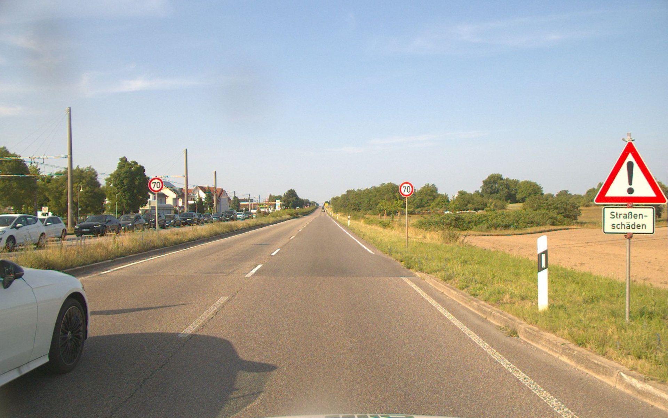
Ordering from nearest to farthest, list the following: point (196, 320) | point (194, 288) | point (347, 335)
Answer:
point (347, 335) → point (196, 320) → point (194, 288)

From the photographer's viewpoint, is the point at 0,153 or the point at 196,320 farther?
the point at 0,153

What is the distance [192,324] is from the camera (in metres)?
7.64

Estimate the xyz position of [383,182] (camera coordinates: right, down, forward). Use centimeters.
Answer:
(179, -91, 2269)

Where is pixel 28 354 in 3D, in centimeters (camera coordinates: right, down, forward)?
(-251, 114, 453)

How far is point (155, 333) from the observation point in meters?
7.11

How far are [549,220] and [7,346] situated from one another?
67.8m

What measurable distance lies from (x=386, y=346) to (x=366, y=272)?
7.83 metres

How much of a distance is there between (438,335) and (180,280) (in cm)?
714

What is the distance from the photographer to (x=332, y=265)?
15911mm

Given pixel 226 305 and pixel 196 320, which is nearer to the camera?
pixel 196 320

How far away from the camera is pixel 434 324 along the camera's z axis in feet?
25.6

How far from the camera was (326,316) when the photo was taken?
848cm

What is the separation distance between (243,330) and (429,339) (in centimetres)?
241

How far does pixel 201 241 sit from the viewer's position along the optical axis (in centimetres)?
2648

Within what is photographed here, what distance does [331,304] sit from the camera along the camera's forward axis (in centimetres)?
933

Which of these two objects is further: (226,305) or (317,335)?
(226,305)

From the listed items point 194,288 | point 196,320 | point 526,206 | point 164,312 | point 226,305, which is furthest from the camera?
point 526,206

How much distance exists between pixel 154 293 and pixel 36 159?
53.8 meters

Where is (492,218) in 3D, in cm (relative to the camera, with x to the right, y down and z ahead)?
(1731, 143, 6364)

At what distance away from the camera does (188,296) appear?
10.0 meters

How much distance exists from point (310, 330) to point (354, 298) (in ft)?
9.49

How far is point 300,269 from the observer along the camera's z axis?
15.0 meters
